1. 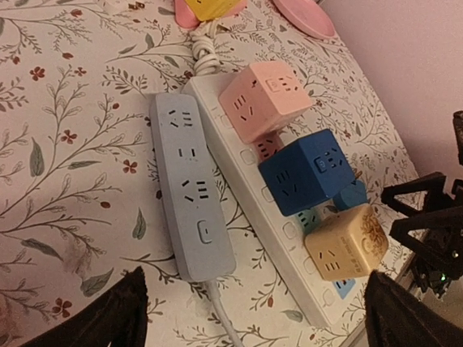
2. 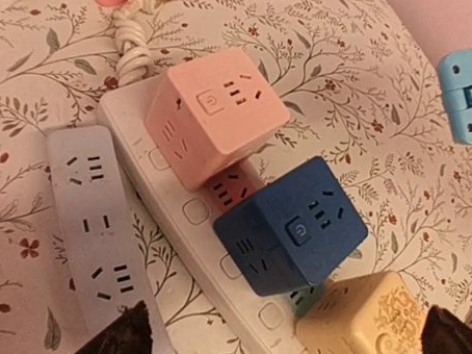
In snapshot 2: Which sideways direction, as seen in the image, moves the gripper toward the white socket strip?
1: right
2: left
2: left

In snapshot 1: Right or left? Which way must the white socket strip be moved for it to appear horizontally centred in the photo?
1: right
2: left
2: left

